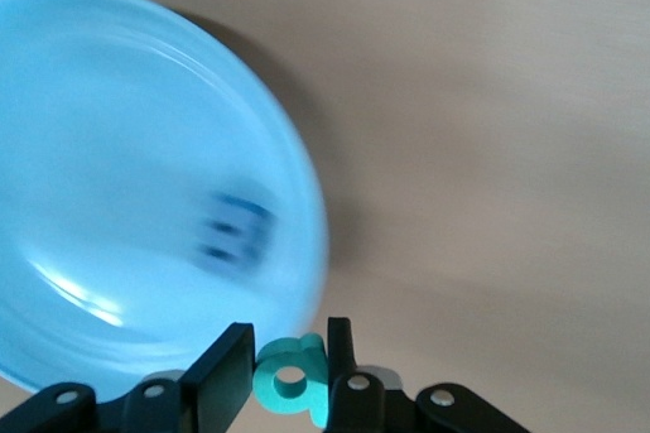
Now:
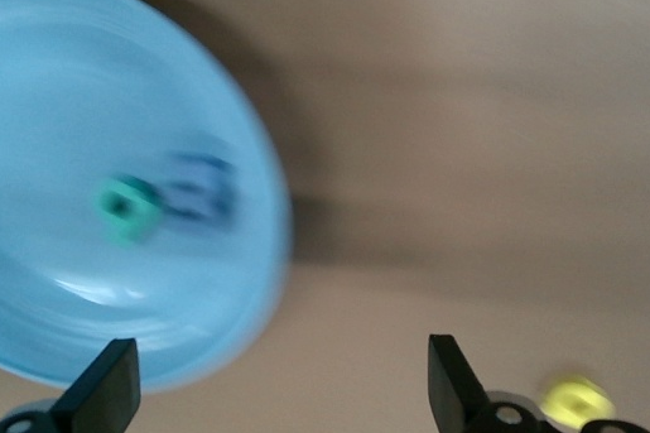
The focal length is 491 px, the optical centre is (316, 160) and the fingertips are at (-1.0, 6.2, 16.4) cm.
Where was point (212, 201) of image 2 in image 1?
[246, 245]
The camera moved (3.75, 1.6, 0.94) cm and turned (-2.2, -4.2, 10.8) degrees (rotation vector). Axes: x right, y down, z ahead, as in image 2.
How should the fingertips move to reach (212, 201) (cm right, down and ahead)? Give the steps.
In image 1: (246, 245)
Lens distortion: small
Corrected for the turn = (246, 245) rotated by (2.2, 4.2, -10.8) degrees = (298, 233)
Shift in x = 298 - 212 = 86 px
Pixels from centre = 298 - 316 = -18 px
Depth = (focal length * move right - pixels from centre * move ahead) / shift = (491 * 3.75 - (-18) * 0.94) / 86 = (1841.25 - (-16.92)) / 86 = 1858.17 / 86 = 21.6 cm
Right of the camera = (x - centre x) * depth / focal length = (212 - 316) * 21.6 / 491 = -4.6 cm
Down from the camera = (y - centre y) * depth / focal length = (201 - 160) * 21.6 / 491 = 1.8 cm
From the fingertips = (right, down, depth) - fingertips = (-4.6, 1.8, 21.6) - (-1.0, 6.2, 16.4) = (-3.6, -4.4, 5.2) cm
Between the fingers? no
